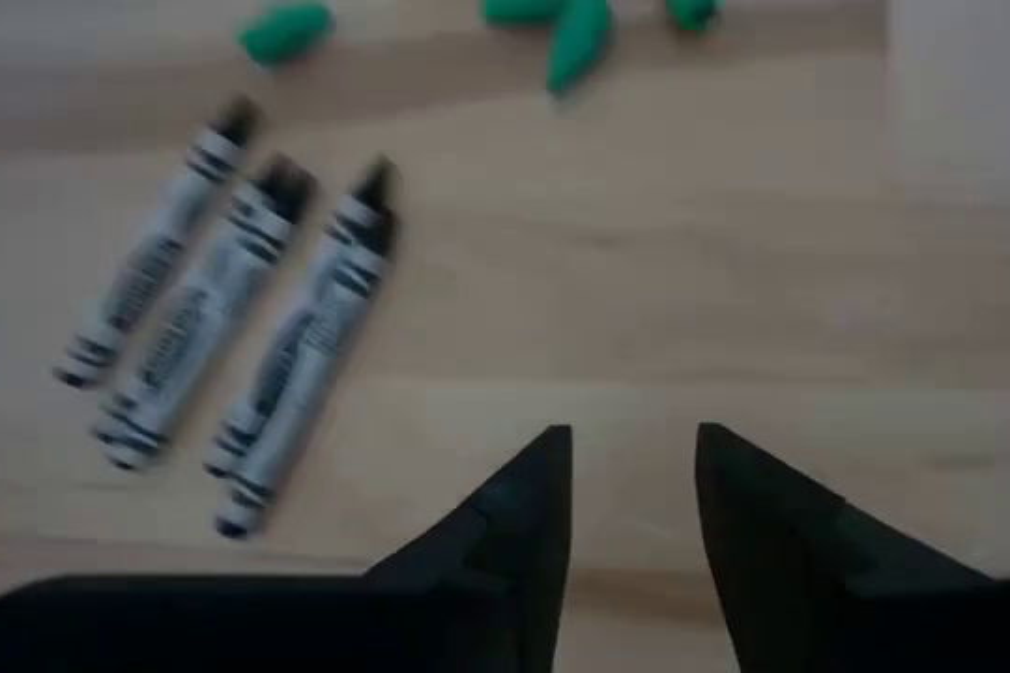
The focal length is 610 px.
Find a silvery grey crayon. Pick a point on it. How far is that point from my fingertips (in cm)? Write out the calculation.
Where the fingertips would meet: pixel (641, 442), depth ≈ 10.9 cm
Silvery grey crayon: pixel (216, 150), depth ≈ 16.7 cm
Ahead = object depth − fingertip depth = 16.7 − 10.9 = 5.8 cm
Right of the fingertips ≈ -11.2 cm
Down from the fingertips ≈ -7.1 cm
Straight-line distance = √(ahead² + right² + down²) = √(5.8² + (-11.2)² + (-7.1)²) = 14.5 cm
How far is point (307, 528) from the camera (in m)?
0.16
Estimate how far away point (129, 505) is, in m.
0.17
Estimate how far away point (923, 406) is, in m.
0.13
